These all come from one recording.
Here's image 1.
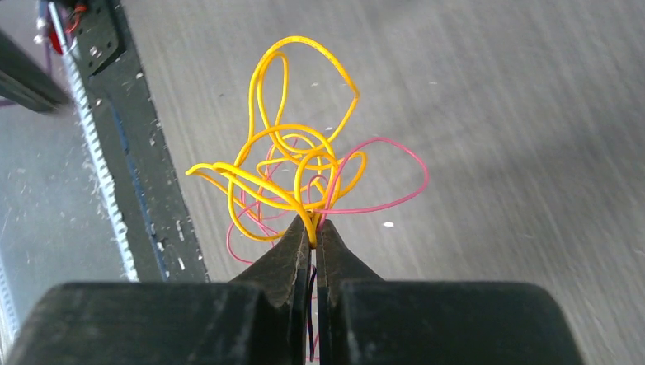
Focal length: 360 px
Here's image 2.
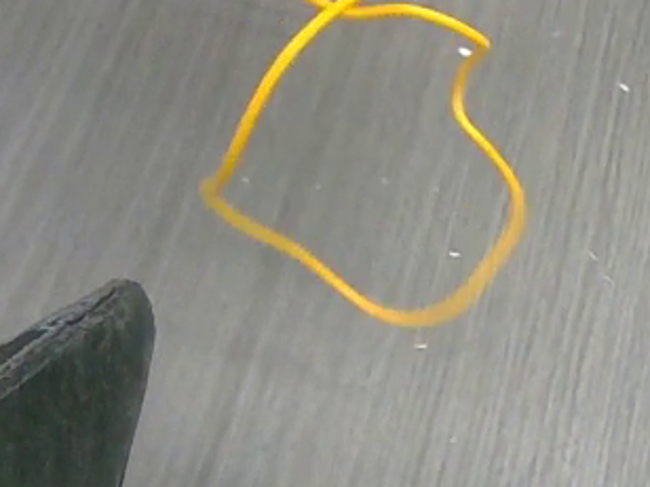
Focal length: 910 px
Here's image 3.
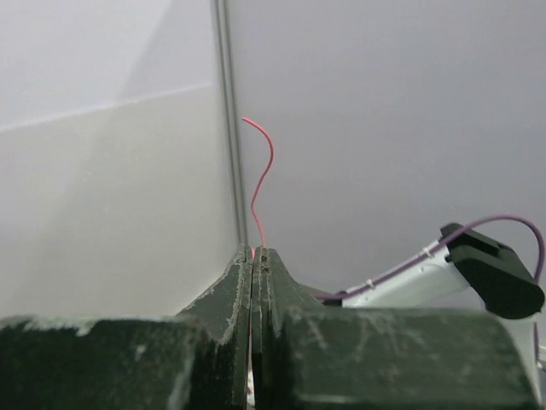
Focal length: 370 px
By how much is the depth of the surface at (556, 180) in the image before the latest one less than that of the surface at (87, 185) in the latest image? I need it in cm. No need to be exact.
38
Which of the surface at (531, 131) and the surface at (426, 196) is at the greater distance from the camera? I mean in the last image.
surface at (426, 196)
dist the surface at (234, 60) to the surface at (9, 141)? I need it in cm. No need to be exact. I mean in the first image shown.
45
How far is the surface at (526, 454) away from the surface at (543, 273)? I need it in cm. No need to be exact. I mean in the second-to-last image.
6
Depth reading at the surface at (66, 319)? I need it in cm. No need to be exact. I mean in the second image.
13
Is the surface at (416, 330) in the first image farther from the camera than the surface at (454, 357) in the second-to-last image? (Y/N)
N
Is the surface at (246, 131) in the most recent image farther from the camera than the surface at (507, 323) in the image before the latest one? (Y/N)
Y
